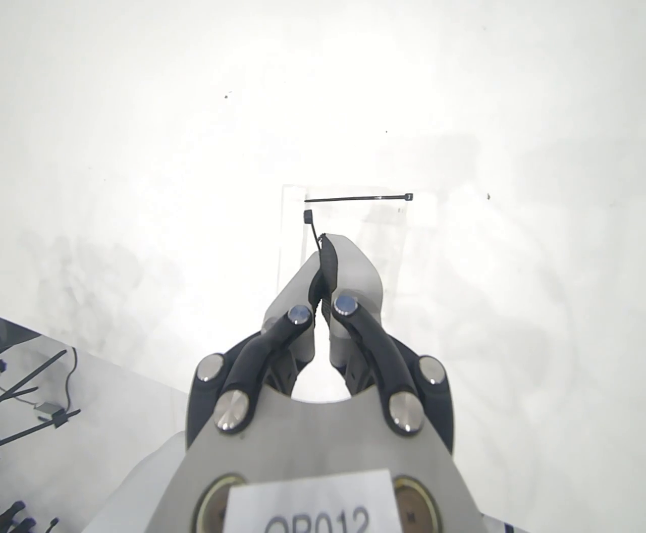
- How much distance separates the camera from the spot at pixel x=449, y=329? No need to be exact.
- That's 199 millimeters.
- How far does the spot at pixel x=449, y=329 sit from the spot at pixel x=442, y=246? No need to be exact.
- Straight line: 74 millimeters.
- Between the spot at pixel x=442, y=246 and the spot at pixel x=346, y=259, which is at greater depth?
- The spot at pixel x=442, y=246, by depth.
